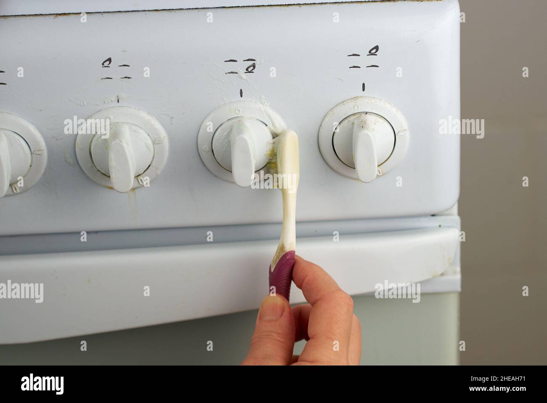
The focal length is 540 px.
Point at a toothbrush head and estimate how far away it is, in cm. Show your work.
Position in the image: (285, 159)
Edges: (283, 130), (290, 192)
Span in pixels = √((290 − 283)² + (192 − 130)²) = 62 px
Actual span ≈ 4.0 cm
Depth = focal length × actual span ÷ span in pixels = 540 × 4.0 ÷ 62 = 34.8 cm
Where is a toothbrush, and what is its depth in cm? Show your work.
Position in the image: (288, 188)
Edges: (282, 295), (288, 129)
Span in pixels = √((288 − 282)² + (295 − 129)²) = 166 px
Actual span ≈ 11.1 cm
Depth = focal length × actual span ÷ span in pixels = 540 × 11.1 ÷ 166 = 36.1 cm
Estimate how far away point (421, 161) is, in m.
0.379
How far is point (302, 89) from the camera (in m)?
0.364
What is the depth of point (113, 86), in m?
0.356
